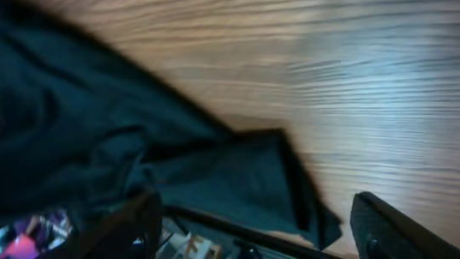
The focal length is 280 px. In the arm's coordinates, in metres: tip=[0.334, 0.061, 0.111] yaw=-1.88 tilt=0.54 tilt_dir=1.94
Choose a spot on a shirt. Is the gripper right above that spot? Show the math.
Shirt: pixel (113, 147)
Where the gripper would land: (338, 40)
Gap right in the picture ≈ -0.247 m
Gap up in the picture ≈ -0.205 m
Picture right, in the arm's axes = (cos(yaw), sin(yaw)) = (cos(-1.88), sin(-1.88)) = (-0.304, -0.953)
Picture up, in the arm's axes = (-sin(yaw), cos(yaw)) = (0.953, -0.304)
Move = gap right · picture right + gap up · picture up = -0.247 · (-0.304, -0.953) + (-0.205) · (0.953, -0.304) = (-0.120, 0.298) m
Target = tip + move = (0.334, 0.061) + (-0.120, 0.298) = (0.214, 0.359) m
Distance to move = √((-0.120)² + 0.298²) = 0.321 m
Lined up (within 0.02 m)? 0.321 ≥ 0.02, so no
